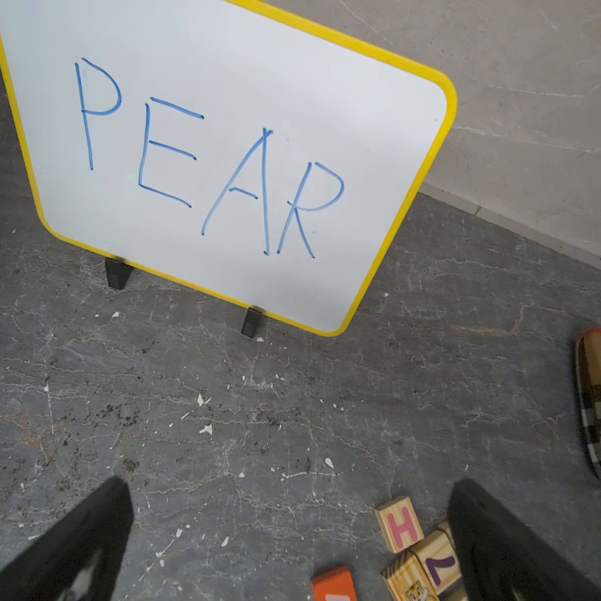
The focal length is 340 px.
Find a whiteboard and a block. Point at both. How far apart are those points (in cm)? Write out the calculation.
Whiteboard: at (232, 140), depth: about 23.4 cm
Block: at (399, 522), depth: about 28.0 cm
Offset in the image plane: about 30.6 cm
Depth offset = 28.0 - 23.4 = 4.6 cm
Straight-line distance = sqrt(offset in the image plane^2 + depth offset^2) = sqrt(30.6^2 + 4.6^2) = 30.9 cm
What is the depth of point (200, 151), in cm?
24.3
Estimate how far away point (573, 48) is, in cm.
31.6
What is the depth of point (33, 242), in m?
0.330
